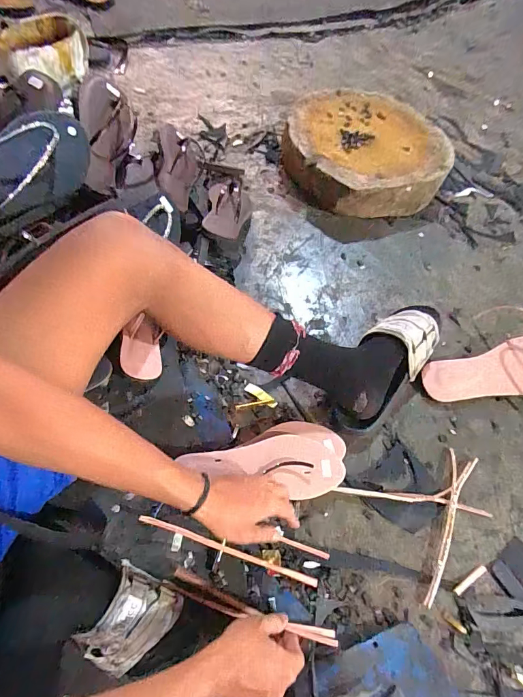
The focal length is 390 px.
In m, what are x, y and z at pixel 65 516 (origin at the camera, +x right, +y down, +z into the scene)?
(-0.257, 0.221, 0.474)

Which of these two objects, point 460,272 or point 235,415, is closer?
point 235,415

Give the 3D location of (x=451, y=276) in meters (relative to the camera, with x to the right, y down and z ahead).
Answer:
(0.370, -0.132, 0.786)

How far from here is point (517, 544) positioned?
1.711ft

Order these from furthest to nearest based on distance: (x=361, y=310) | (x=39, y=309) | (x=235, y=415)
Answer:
(x=361, y=310) → (x=235, y=415) → (x=39, y=309)

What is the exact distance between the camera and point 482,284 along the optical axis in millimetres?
778

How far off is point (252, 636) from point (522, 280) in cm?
78.9

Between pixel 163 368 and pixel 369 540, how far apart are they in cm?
40.3

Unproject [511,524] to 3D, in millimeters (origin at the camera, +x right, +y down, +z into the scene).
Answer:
(362, 258, 535)

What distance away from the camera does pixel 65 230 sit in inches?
17.09

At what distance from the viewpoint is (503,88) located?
1.16m

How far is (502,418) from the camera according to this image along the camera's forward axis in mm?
612

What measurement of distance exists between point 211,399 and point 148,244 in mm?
266

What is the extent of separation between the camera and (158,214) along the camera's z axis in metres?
0.60

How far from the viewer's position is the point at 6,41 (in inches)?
38.54

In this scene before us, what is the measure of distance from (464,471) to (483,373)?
0.563ft

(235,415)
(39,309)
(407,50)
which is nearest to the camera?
(39,309)

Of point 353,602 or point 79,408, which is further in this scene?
point 353,602

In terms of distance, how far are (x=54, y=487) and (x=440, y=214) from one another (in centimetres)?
89.5

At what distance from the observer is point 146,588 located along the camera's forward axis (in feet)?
1.35

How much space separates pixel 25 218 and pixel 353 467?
0.57 m

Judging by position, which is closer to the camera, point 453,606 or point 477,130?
point 453,606

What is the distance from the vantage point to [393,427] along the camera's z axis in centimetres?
60.4
